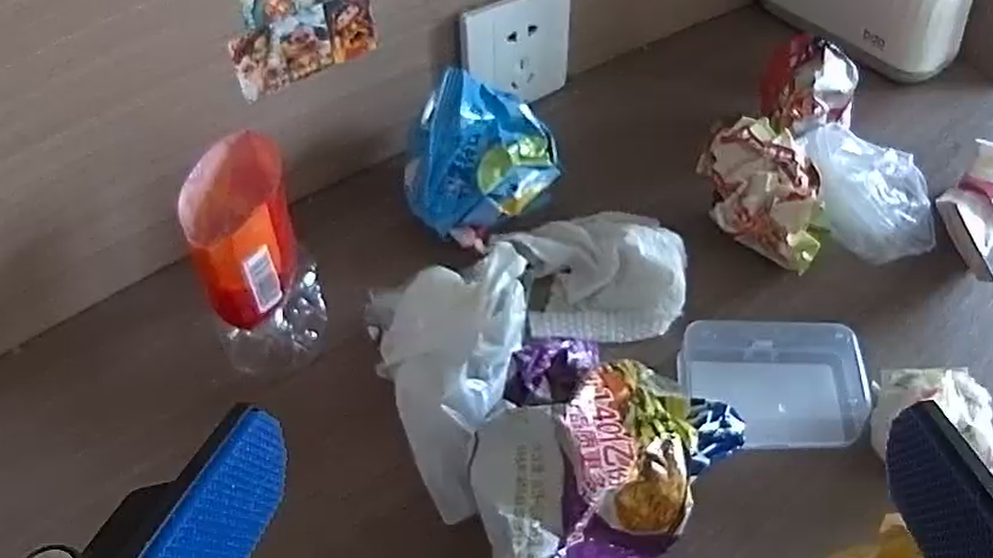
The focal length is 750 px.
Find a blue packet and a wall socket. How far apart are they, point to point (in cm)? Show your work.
Blue packet: at (478, 141), depth ≈ 39.6 cm
Wall socket: at (518, 38), depth ≈ 47.4 cm
Offset across the image ≈ 7.7 cm
Depth offset = 47.4 - 39.6 = 7.8 cm
Distance = √(offset across the image² + depth offset²) = √(7.7² + 7.8²) = 11.0 cm
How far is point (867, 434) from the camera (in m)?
0.328
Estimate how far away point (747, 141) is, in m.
0.383
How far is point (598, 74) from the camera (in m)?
0.550
